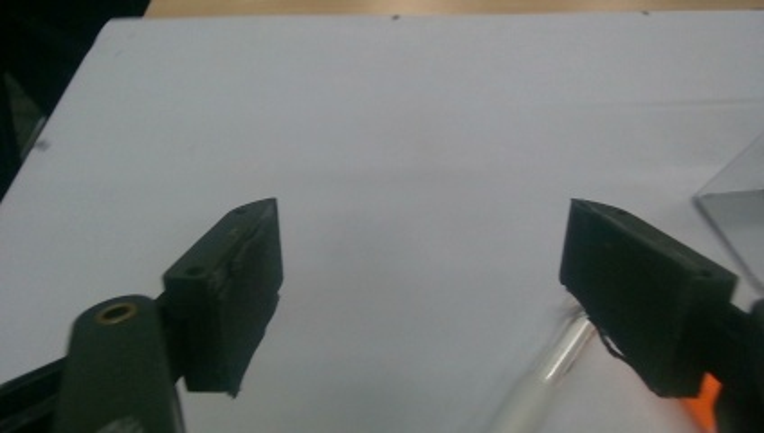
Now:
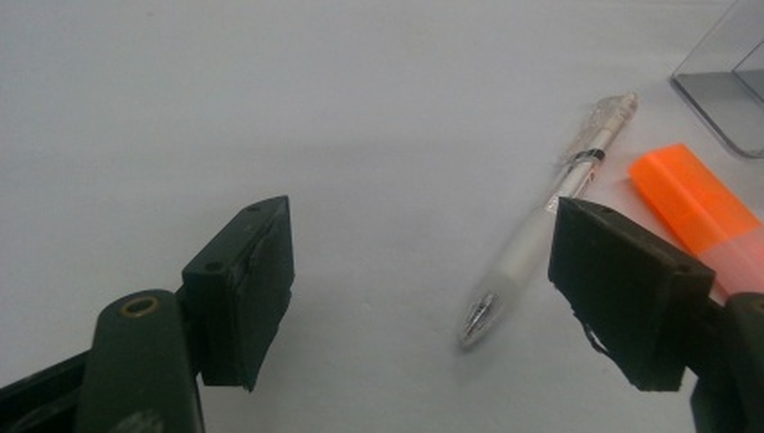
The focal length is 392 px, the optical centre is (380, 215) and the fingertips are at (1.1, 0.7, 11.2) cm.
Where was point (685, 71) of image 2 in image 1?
[713, 190]
